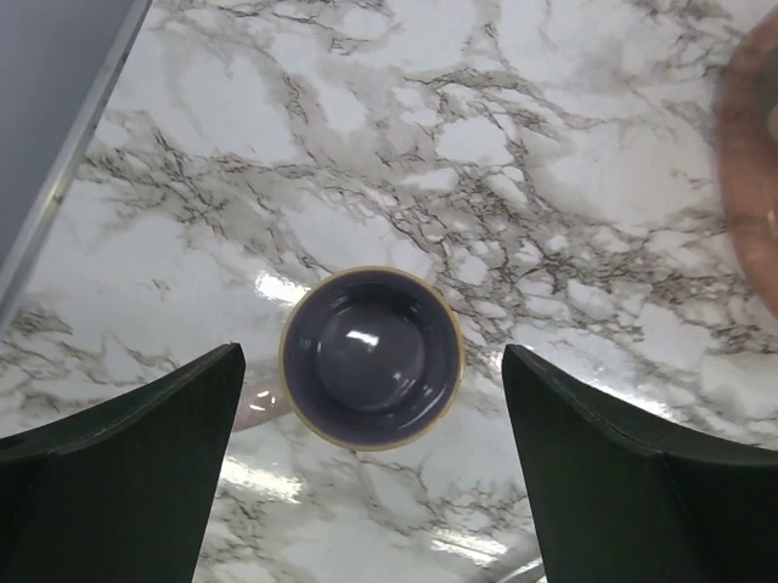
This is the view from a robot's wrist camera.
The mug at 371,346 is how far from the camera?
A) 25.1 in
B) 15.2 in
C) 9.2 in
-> C)
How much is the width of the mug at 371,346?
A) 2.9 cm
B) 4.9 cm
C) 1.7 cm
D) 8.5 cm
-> D)
